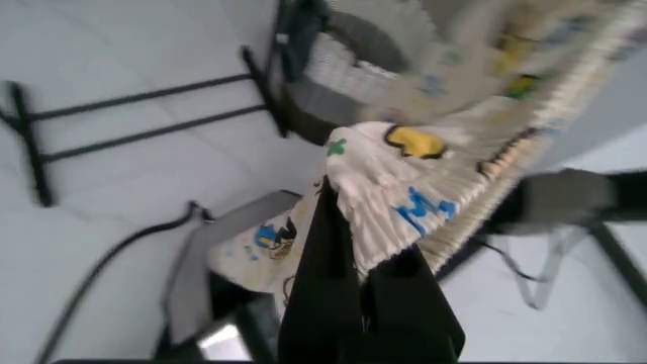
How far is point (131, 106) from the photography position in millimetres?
1056

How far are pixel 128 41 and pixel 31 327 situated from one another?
36.53 inches

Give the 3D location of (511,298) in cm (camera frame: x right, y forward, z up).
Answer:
(68.2, 116.8, -40.8)

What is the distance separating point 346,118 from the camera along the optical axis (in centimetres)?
102.0

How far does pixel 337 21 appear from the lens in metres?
1.077

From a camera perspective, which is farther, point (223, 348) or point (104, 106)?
point (104, 106)

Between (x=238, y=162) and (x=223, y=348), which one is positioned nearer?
(x=223, y=348)

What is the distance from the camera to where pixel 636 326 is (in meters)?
1.336

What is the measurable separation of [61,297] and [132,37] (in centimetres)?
88.5

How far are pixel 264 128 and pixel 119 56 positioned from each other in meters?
0.555

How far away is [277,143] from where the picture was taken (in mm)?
1169

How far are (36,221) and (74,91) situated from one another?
0.431m

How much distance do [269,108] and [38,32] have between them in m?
0.786

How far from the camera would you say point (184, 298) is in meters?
0.674

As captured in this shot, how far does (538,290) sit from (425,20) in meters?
1.060

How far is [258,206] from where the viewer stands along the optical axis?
78.9 centimetres

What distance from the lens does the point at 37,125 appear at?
948 mm

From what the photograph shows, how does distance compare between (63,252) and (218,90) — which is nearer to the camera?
(63,252)

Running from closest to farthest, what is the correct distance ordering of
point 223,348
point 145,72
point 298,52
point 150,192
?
point 223,348
point 298,52
point 150,192
point 145,72

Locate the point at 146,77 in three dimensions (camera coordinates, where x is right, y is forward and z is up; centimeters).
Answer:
(-60.5, 111.6, 37.4)

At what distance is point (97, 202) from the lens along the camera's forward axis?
0.920 meters

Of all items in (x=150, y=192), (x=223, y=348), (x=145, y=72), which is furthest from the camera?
(x=145, y=72)

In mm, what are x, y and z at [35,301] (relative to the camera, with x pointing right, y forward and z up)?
(-697, 789, -283)
